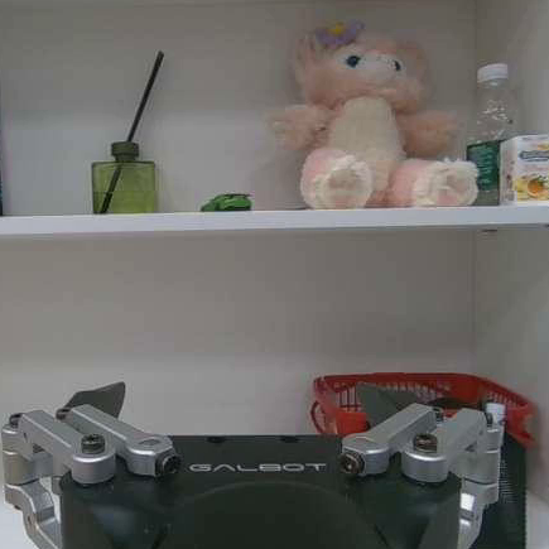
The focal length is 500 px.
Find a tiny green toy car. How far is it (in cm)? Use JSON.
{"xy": [224, 202], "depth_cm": 53.6}
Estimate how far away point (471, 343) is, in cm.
74.2
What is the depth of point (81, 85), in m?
0.72
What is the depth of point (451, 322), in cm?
74.0
